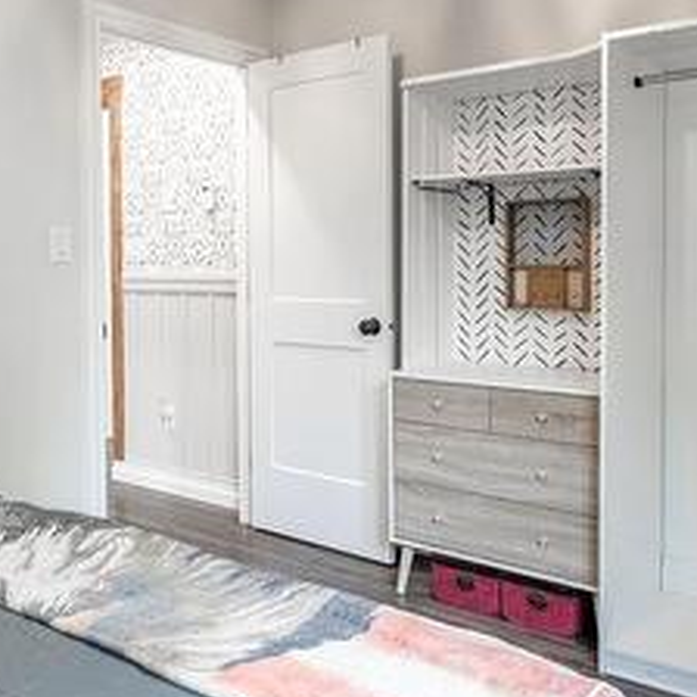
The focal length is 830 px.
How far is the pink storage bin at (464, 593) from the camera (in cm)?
285.3
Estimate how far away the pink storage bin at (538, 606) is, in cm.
267.6
